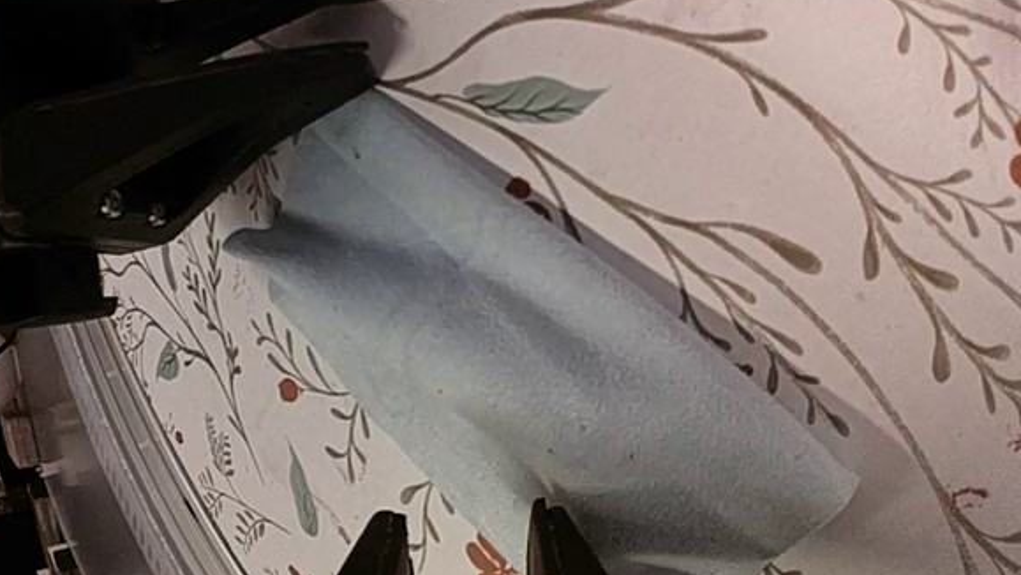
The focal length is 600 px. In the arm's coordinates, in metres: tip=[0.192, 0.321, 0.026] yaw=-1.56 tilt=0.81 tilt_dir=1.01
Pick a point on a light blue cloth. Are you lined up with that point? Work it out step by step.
Light blue cloth: at (517, 365)
Where the gripper would land if lowered straight down: (529, 495)
Error right in the image ≈ -0.002 m
Error up in the image ≈ 0.027 m
Image right, in the arm's axes = (cos(yaw), sin(yaw)) = (cos(-1.56), sin(-1.56)) = (0.011, -1.000)
Image up, in the arm's axes = (-sin(yaw), cos(yaw)) = (1.000, 0.011)
Move = error right · image right + error up · image up = -0.002 · (0.011, -1.000) + 0.027 · (1.000, 0.011) = (0.027, 0.002) m
Goal = tip + move = (0.192, 0.321) + (0.027, 0.002) = (0.219, 0.323) m
Length of the move = √(0.027² + 0.002²) = 0.027 m
Lined up (within 0.02 m)? 0.027 ≥ 0.02, so no
